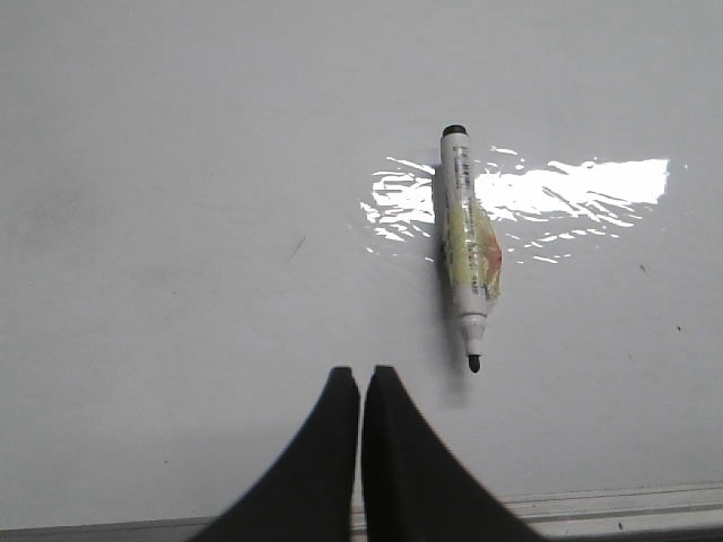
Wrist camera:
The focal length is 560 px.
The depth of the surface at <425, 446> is 8.3 cm.
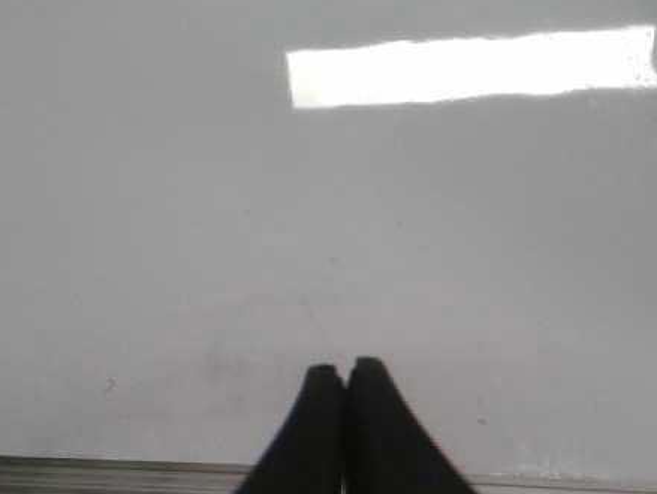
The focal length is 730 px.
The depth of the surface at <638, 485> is 23.1 cm.
